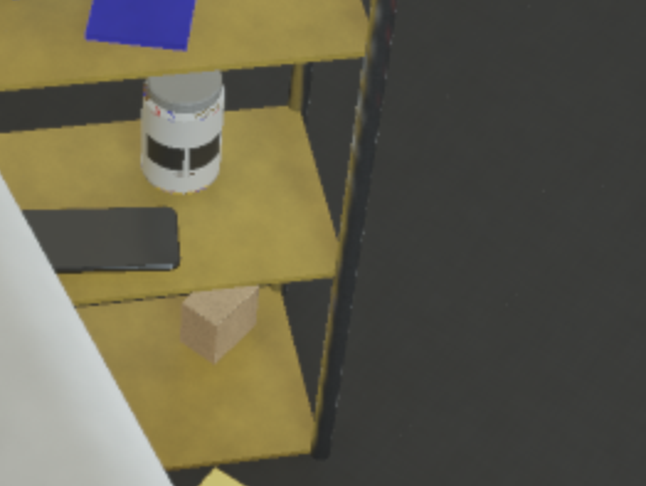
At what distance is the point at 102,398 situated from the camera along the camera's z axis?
2.183 feet

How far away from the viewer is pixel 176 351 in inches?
86.85

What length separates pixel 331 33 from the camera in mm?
1703

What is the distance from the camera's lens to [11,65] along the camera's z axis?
164.6 cm

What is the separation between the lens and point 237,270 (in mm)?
1907
